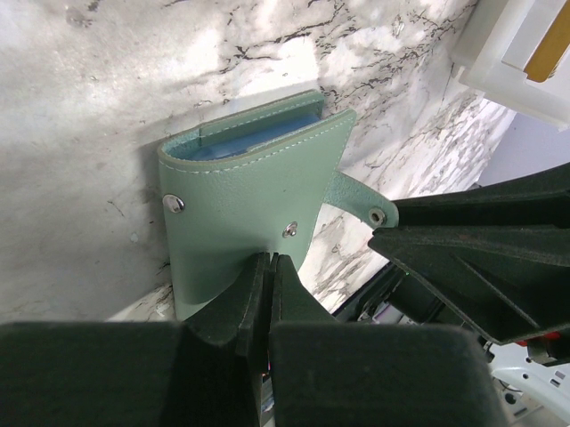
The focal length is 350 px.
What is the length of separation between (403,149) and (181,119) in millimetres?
193

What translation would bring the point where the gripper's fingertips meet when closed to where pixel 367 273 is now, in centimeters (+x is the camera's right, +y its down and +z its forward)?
(9.5, 4.3, 23.9)

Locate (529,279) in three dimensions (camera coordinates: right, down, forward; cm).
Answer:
(10.5, 2.7, 14.9)

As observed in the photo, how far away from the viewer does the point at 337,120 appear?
12.9 cm

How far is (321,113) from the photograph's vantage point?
0.476 ft

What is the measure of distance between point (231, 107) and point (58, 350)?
9.2 cm

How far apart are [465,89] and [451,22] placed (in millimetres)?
103

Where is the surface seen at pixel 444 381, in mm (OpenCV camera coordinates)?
(14, 14, 30)

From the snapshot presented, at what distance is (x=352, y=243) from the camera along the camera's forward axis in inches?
11.19

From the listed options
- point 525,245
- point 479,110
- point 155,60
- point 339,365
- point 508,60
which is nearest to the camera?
point 339,365

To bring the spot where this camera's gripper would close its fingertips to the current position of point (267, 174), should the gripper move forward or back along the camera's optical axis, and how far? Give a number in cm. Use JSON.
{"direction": "back", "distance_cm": 3.6}

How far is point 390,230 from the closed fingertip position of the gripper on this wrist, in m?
0.057

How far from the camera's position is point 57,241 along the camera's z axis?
0.092 m

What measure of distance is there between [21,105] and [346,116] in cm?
9.9

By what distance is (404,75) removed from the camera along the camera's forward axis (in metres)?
0.189

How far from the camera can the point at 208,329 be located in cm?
7.2

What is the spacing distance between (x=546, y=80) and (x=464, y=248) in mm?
127

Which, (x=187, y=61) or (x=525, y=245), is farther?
(x=525, y=245)

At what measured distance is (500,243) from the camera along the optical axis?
13.8 cm

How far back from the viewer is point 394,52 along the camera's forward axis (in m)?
0.168

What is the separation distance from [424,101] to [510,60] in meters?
0.053

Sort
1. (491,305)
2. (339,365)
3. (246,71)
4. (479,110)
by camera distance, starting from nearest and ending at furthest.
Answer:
1. (339,365)
2. (246,71)
3. (491,305)
4. (479,110)

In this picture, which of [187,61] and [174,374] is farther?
[187,61]

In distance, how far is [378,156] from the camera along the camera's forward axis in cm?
22.5

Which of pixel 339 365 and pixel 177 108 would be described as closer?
pixel 339 365

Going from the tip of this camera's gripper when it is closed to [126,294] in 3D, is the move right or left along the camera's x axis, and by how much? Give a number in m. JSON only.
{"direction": "left", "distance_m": 0.050}

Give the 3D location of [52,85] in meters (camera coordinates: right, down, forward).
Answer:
(-0.049, -0.028, 0.072)
